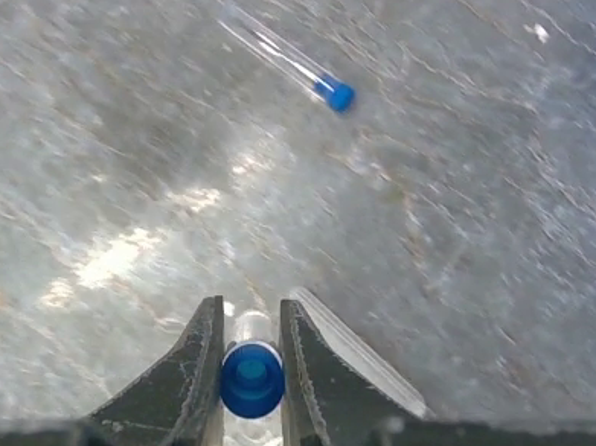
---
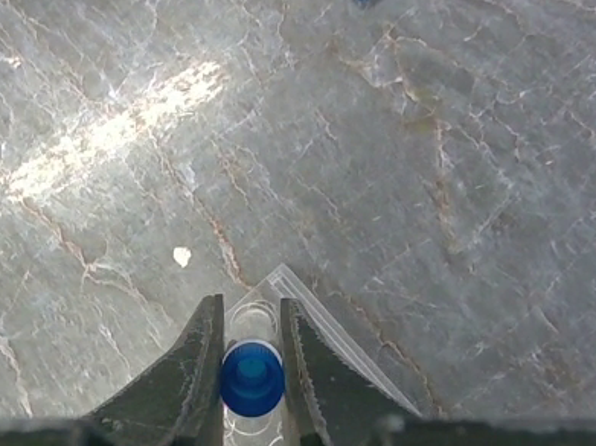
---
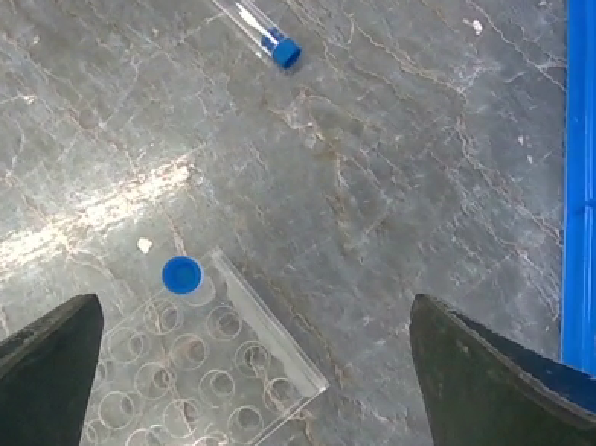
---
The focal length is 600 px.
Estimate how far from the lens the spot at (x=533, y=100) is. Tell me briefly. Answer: The depth at the spot at (x=533, y=100) is 308 millimeters.
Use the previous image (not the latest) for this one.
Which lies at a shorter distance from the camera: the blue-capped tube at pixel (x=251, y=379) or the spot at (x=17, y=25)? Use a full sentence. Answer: Between the blue-capped tube at pixel (x=251, y=379) and the spot at (x=17, y=25), the lens is nearest to the blue-capped tube at pixel (x=251, y=379).
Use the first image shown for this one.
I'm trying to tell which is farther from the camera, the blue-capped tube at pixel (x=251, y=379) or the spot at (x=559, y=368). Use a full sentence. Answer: From the camera's viewpoint, the farther of the blue-capped tube at pixel (x=251, y=379) and the spot at (x=559, y=368) is the spot at (x=559, y=368).
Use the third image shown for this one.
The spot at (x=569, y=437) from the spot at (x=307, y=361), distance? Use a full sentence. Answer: A straight line from the spot at (x=569, y=437) to the spot at (x=307, y=361) would be 206 millimeters long.
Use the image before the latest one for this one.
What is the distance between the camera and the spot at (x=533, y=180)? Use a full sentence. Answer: The camera sees the spot at (x=533, y=180) at a depth of 216 millimeters.
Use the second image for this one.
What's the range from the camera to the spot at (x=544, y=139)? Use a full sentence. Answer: Along the camera's viewing axis, the spot at (x=544, y=139) is 216 millimeters out.
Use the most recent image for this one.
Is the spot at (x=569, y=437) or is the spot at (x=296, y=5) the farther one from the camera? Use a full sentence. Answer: Between the spot at (x=569, y=437) and the spot at (x=296, y=5), the more distant from the lens is the spot at (x=296, y=5).
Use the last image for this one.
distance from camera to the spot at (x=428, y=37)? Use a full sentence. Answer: Relative to the camera, the spot at (x=428, y=37) sits at a depth of 313 millimeters.
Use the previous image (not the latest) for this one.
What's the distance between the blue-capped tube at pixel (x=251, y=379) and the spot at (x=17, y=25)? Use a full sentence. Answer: Measured in 3D, the distance from the blue-capped tube at pixel (x=251, y=379) to the spot at (x=17, y=25) is 178 millimeters.
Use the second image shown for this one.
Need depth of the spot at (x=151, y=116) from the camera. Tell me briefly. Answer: The depth at the spot at (x=151, y=116) is 219 millimeters.
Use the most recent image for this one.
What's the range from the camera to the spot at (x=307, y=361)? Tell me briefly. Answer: The depth of the spot at (x=307, y=361) is 278 millimeters.
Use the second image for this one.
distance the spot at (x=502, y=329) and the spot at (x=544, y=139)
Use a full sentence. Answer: The estimated distance from the spot at (x=544, y=139) to the spot at (x=502, y=329) is 69 millimeters.
